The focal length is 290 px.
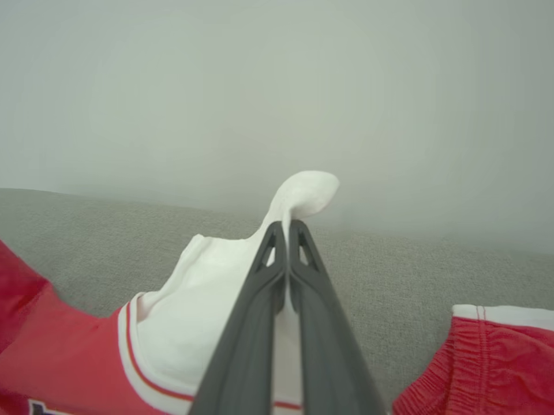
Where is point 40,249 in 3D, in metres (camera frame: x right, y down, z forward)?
(-0.256, 0.046, 0.299)

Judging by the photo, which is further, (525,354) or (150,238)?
(150,238)

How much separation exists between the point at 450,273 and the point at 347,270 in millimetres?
97

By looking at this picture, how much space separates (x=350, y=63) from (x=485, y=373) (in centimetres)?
30.1

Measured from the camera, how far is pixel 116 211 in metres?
0.36

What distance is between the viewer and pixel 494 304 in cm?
23.5

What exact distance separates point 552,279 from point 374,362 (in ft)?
0.66

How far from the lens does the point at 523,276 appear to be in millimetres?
259

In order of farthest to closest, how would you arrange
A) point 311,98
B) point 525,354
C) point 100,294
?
point 311,98, point 100,294, point 525,354

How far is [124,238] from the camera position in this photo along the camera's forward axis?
31.5 cm

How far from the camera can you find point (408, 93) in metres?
0.30

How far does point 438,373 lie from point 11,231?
44.6 centimetres

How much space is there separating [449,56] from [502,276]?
218 millimetres

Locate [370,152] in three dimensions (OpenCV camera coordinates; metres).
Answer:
(0.119, -0.070, 0.359)

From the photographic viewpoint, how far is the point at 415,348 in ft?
0.69

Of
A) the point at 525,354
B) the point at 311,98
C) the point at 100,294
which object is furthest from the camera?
the point at 311,98

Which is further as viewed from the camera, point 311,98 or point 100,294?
point 311,98

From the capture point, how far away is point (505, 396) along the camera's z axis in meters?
0.15

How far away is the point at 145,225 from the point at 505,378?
345mm

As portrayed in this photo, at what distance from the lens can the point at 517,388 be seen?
146 millimetres

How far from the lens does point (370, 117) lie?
13.18 inches

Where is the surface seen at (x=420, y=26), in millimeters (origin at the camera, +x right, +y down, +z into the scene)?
(140, -175, 267)
